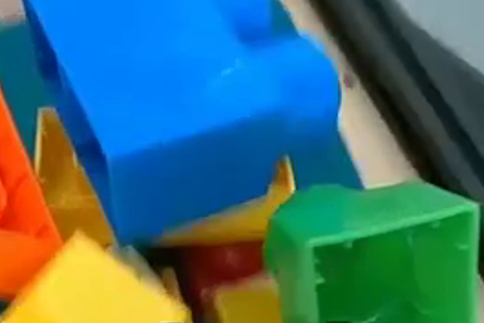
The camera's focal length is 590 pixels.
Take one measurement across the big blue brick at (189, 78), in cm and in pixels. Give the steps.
Physical size ≈ 6.0 cm
Opposite edges: (59, 113), (320, 43)
Apparent size = √((320 - 59)² + (113 - 43)²) = 270 px
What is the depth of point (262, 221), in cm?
14.9
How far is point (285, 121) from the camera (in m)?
0.124
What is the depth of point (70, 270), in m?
0.124
